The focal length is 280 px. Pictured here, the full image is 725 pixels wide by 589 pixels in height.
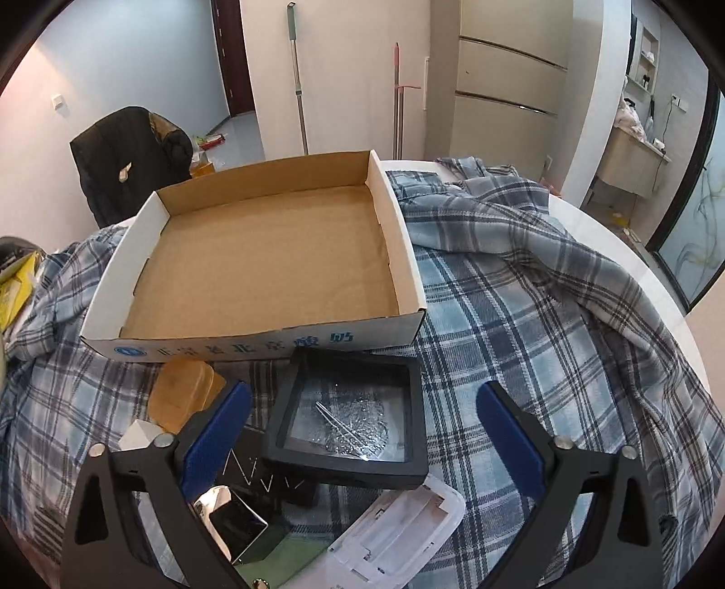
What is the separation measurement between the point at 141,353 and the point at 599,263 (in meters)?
0.32

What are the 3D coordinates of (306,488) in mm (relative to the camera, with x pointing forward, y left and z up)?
(106, 25, -86)

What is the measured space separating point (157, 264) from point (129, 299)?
0.05 metres

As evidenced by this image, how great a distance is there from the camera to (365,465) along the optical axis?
9.4cm

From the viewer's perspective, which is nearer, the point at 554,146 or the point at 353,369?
the point at 353,369

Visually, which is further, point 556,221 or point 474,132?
point 474,132

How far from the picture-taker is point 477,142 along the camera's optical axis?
976mm

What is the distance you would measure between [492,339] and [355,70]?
4.887 feet

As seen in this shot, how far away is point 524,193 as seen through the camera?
0.745 ft

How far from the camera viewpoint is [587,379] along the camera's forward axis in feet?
0.47

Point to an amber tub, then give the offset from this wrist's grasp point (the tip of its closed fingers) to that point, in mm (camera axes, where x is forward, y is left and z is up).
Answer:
[181, 394], offset (-13, 93, -11)

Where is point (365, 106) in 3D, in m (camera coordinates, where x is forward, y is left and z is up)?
(1.214, -0.021, 1.039)

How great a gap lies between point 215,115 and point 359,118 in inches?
112.17

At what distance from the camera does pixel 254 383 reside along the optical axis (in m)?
0.15

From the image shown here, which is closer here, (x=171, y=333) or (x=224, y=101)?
(x=171, y=333)

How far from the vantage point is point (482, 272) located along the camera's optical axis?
0.21m

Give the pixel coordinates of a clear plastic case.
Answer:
[399,530]

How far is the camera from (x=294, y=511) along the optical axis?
11.1cm

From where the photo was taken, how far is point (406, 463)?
9.5 centimetres
